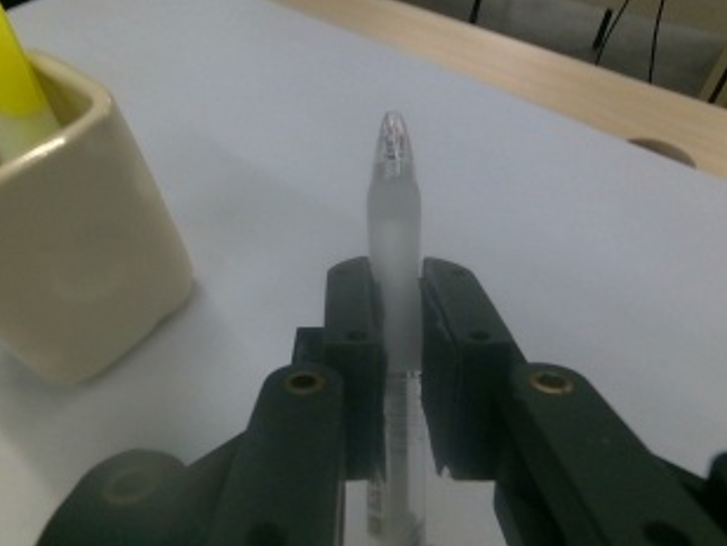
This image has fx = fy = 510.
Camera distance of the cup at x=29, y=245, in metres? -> About 0.163 m
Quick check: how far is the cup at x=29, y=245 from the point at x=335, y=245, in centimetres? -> About 14.1 cm
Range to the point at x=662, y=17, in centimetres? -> About 122.7 cm
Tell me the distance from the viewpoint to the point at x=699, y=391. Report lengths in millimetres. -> About 209 mm
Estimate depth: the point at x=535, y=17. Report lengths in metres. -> About 1.764 m
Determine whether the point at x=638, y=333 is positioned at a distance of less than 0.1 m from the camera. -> No
